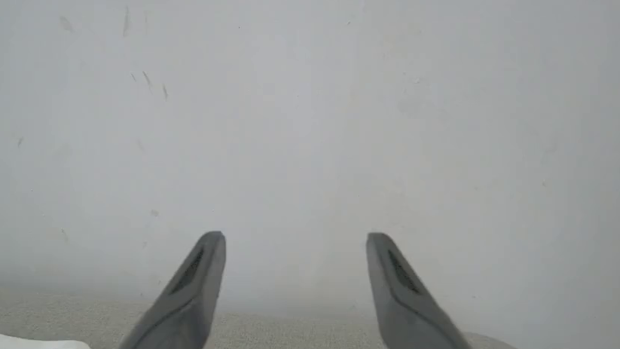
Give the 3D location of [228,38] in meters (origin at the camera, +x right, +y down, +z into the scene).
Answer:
(-0.079, -0.131, 0.363)

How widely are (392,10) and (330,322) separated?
0.31m

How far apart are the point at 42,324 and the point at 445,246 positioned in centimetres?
43.7

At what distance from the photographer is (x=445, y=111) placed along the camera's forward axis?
39.3 centimetres

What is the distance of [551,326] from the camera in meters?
0.51

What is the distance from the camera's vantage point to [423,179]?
0.42m

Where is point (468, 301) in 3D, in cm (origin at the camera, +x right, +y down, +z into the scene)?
(21.1, 17.0, 49.3)

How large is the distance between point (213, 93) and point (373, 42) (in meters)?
0.17

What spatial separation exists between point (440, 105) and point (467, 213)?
5.43 inches

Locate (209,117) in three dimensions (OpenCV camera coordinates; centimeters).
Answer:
(-10.8, -6.1, 39.7)

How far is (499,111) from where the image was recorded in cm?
39.4

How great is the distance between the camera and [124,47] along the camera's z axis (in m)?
0.37

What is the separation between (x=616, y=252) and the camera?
465mm

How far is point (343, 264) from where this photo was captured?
473mm

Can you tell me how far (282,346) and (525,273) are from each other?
33.7cm

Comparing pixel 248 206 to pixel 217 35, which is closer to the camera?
pixel 217 35

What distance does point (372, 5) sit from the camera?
1.155 feet

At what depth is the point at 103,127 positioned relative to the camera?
40.4 cm

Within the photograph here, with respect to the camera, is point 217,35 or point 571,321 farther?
point 571,321

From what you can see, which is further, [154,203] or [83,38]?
[154,203]

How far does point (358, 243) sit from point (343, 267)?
0.128 feet
